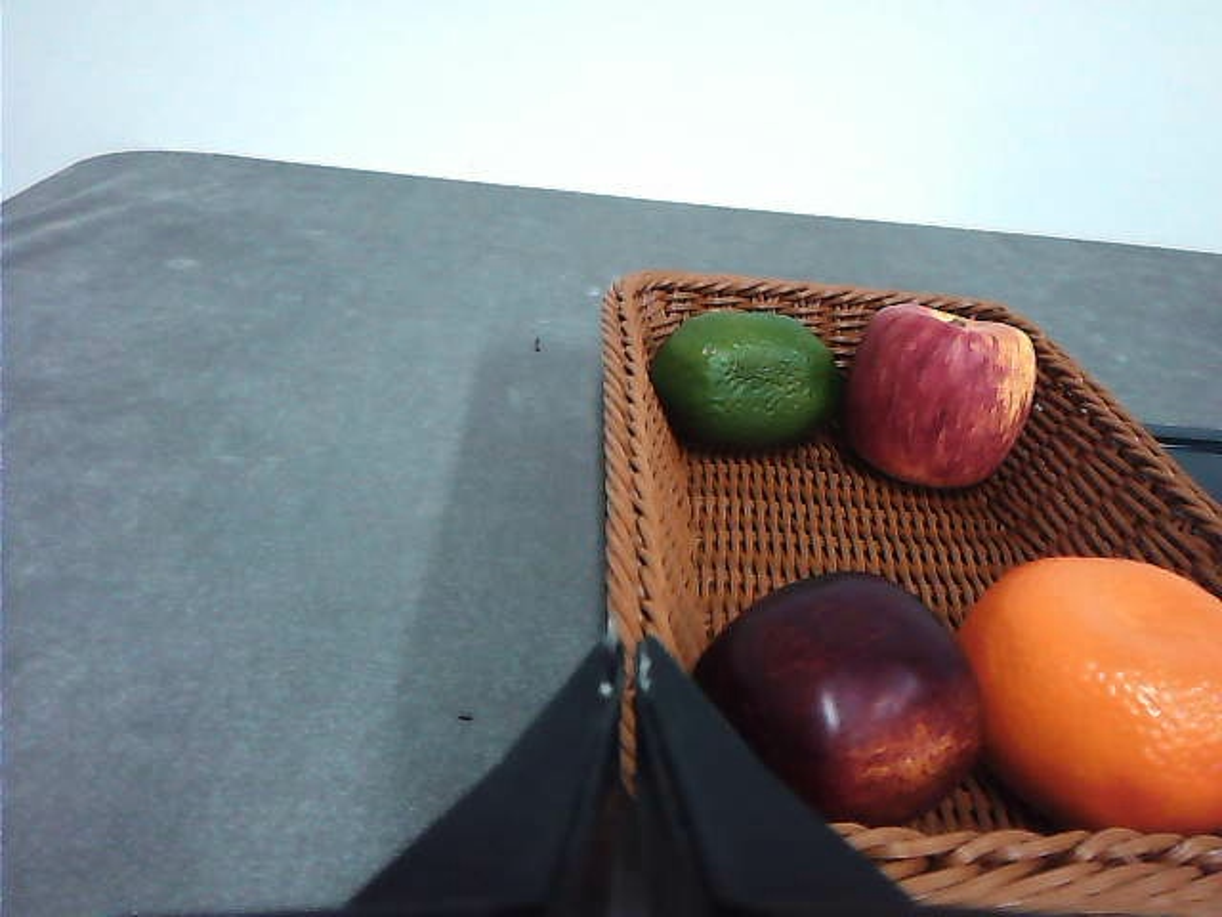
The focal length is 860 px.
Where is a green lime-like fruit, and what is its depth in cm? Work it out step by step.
Location: (743, 379)
Endpoints: (745, 312), (745, 451)
Apparent size = 451 - 312 = 139 px
Real size: about 5.8 cm
Distance from the camera = focal length * real size / apparent size = 860 * 5.8 / 139 = 35.9 cm
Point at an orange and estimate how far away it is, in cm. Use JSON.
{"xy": [1096, 688], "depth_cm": 20.5}
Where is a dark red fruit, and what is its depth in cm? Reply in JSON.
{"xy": [839, 692], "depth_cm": 19.1}
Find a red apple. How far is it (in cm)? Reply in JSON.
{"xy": [942, 390], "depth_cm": 32.7}
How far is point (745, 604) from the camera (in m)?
0.293
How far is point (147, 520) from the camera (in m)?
0.314
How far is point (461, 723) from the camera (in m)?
0.255
